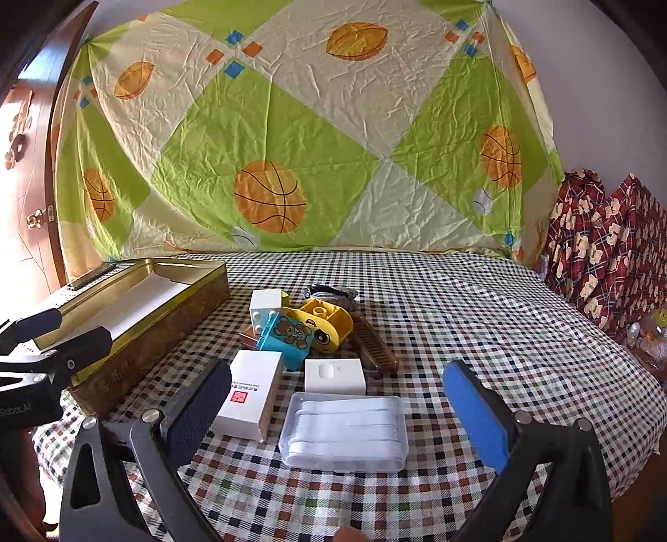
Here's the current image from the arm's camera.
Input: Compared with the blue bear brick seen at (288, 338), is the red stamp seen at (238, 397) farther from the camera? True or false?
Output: false
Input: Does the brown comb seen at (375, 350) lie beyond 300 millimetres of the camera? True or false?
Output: false
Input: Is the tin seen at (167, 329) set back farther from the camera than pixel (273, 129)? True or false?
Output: false
